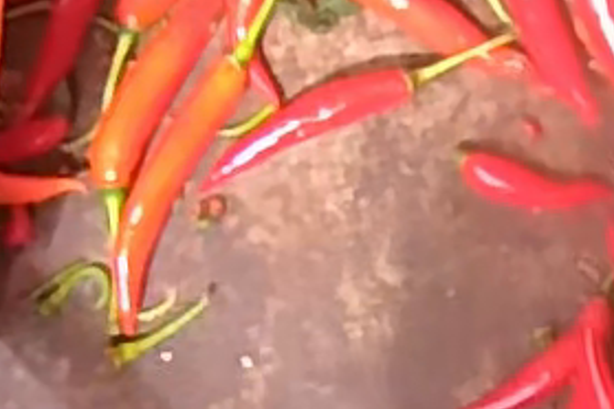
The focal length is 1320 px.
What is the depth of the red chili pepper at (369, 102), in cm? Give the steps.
Edge pixels: (203, 182), (512, 39)
True size ≈ 14.4 cm
Size in pixels = sqrt((512 - 203)^2 + (182 - 39)^2) = 340 px
Depth = focal length * true size / size in pixels = 1320 * 14.4 / 340 = 55.9 cm
